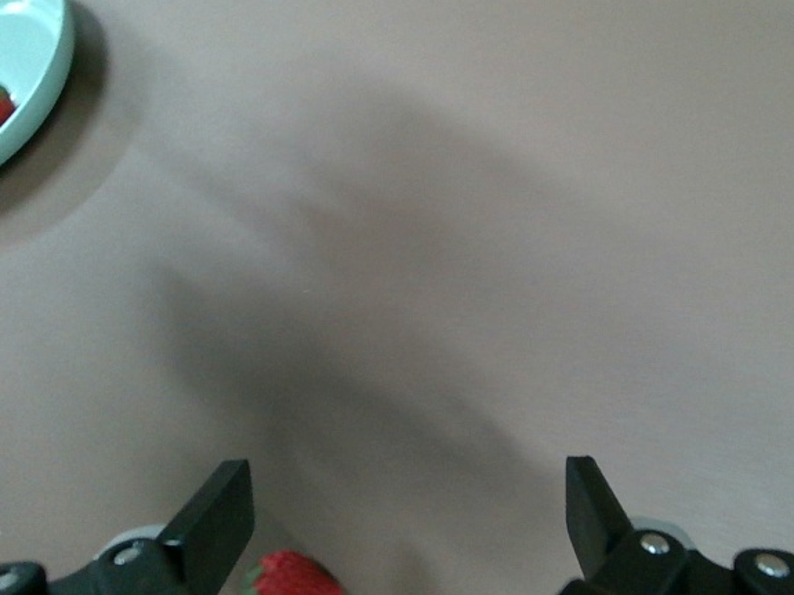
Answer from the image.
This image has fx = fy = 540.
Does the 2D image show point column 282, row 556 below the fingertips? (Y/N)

Y

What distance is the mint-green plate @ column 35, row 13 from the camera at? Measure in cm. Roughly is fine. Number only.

36

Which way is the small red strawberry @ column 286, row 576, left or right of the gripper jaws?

left

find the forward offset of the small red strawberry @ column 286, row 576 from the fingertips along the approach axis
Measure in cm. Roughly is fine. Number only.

4

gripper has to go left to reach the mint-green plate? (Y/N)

Y

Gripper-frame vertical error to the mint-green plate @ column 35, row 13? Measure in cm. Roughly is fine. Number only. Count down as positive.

-21

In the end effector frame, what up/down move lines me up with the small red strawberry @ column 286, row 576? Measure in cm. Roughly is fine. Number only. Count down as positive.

6

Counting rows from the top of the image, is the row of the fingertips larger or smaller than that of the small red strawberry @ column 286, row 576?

smaller

